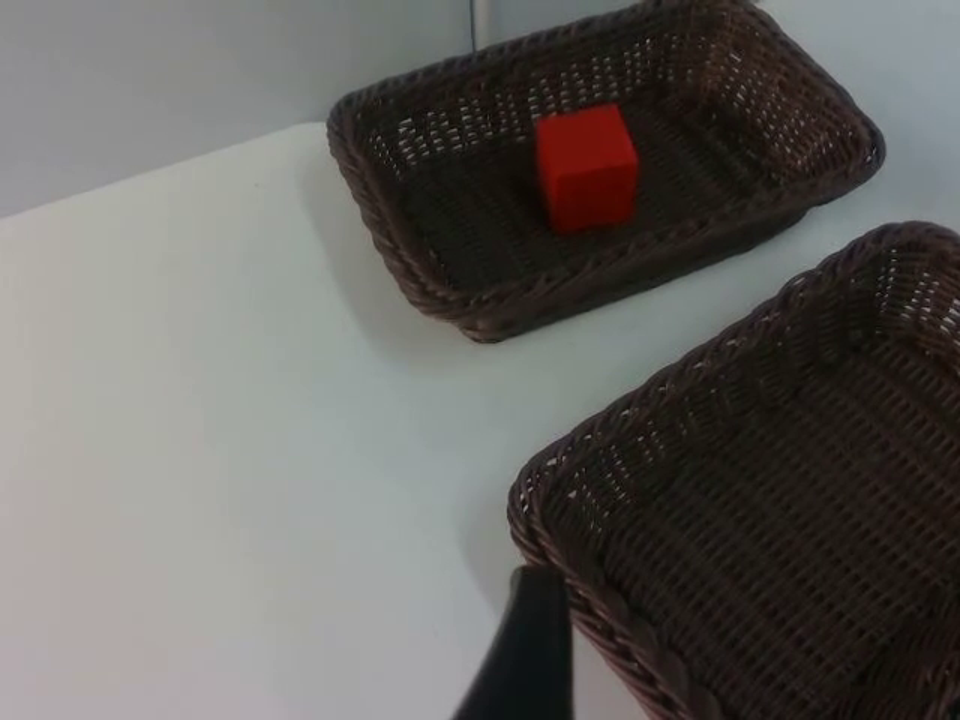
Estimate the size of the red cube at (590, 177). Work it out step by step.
Physical span: about 6.8 cm
Endpoints: (577, 112), (600, 225)
Apparent span = sqrt((600 - 577)^2 + (225 - 112)^2) = 115 px
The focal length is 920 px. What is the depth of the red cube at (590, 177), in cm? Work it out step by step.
Distance from the camera = focal length * physical span / apparent span = 920 * 6.8 / 115 = 54.4 cm
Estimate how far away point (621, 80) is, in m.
0.619
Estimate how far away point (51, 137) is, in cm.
58.3
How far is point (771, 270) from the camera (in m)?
0.568
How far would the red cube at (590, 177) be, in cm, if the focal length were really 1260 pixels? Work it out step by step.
Distance from the camera = focal length * physical span / apparent span = 1260 * 6.8 / 115 = 74.5 cm
